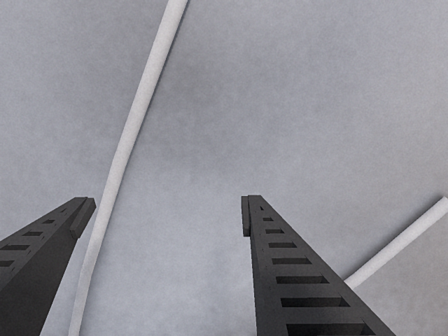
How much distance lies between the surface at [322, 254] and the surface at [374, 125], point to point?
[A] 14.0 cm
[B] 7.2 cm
B
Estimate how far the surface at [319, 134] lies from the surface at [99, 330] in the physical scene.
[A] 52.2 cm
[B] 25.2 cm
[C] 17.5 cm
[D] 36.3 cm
C
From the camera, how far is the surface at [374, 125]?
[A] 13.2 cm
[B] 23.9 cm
A
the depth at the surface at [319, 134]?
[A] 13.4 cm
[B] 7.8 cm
A
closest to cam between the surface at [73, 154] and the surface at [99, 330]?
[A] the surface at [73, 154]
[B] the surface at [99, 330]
A
